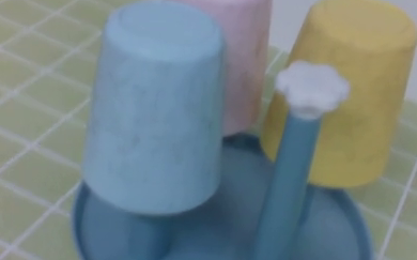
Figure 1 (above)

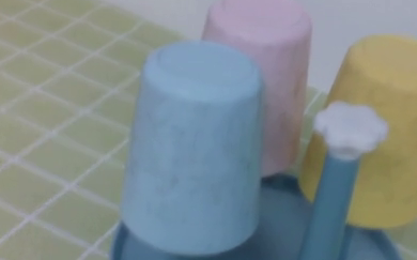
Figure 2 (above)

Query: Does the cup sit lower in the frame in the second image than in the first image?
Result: Yes
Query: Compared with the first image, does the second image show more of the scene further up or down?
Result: Up
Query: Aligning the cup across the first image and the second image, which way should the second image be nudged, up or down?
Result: Up
